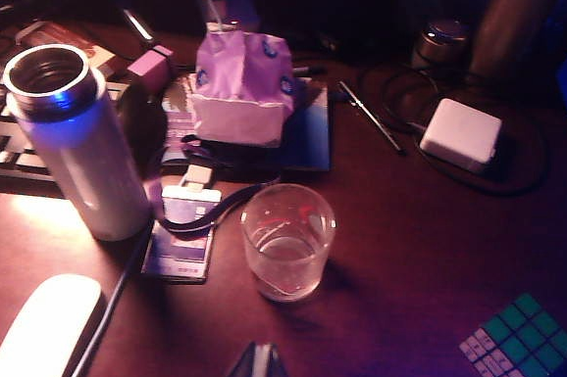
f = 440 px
### In this image, is the metal bottle at (62, 107) narrower than 3.9 cm? (Y/N)
N.

